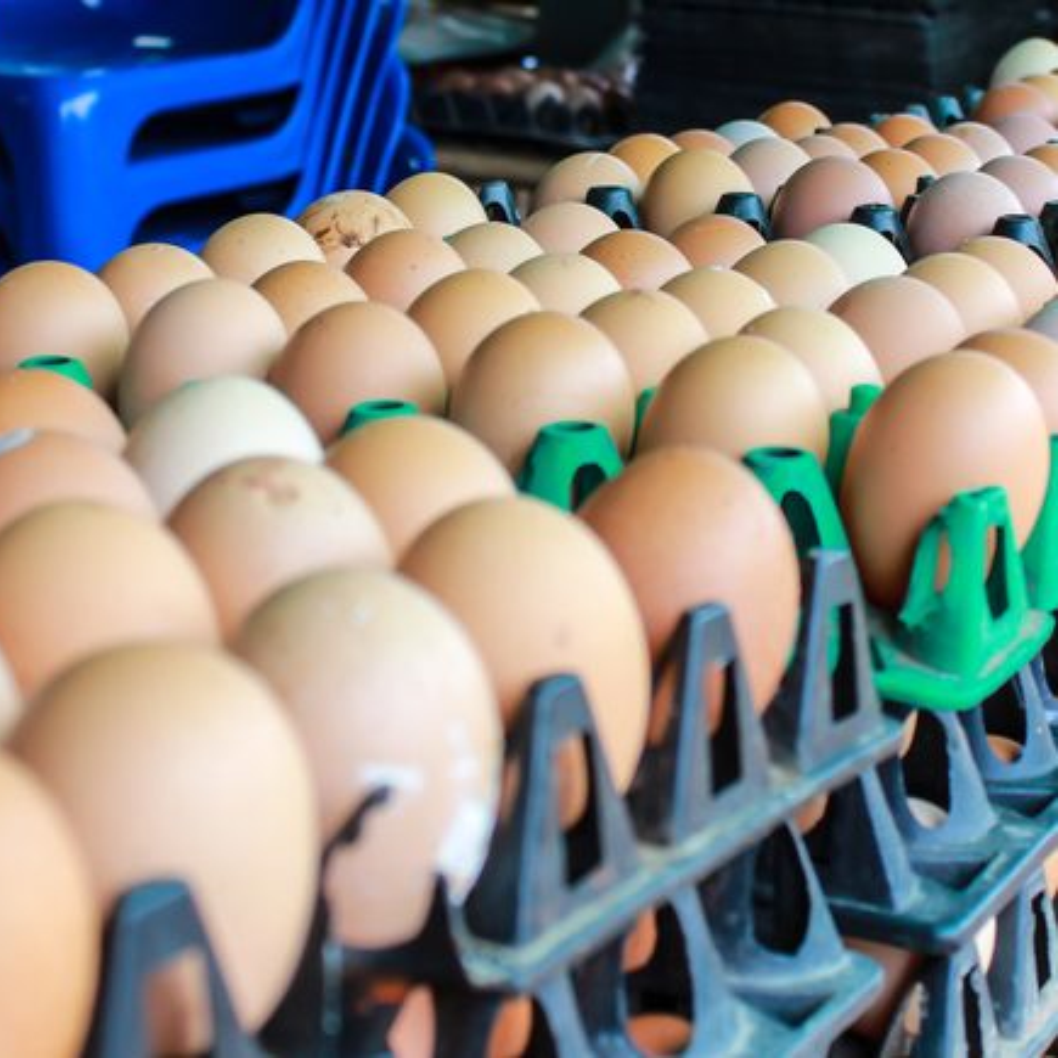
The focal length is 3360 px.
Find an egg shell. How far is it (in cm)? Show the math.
Position in the image: (940, 460)
Endpoints: (854, 558), (1017, 373)
Size in pixels = √((1017 − 854)² + (558 − 373)²) = 247 px
Real size ≈ 4.8 cm
Distance from the camera = focal length × real size ÷ size in pixels = 3360 × 4.8 ÷ 247 = 65.3 cm
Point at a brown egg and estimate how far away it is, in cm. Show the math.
Position in the image: (385, 740)
Endpoints: (341, 570), (419, 930)
Size in pixels = √((419 − 341)² + (930 − 570)²) = 368 px
Real size ≈ 5.7 cm
Distance from the camera = focal length × real size ÷ size in pixels = 3360 × 5.7 ÷ 368 = 52.0 cm
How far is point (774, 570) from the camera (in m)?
0.59
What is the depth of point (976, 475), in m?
0.65
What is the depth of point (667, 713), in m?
0.57
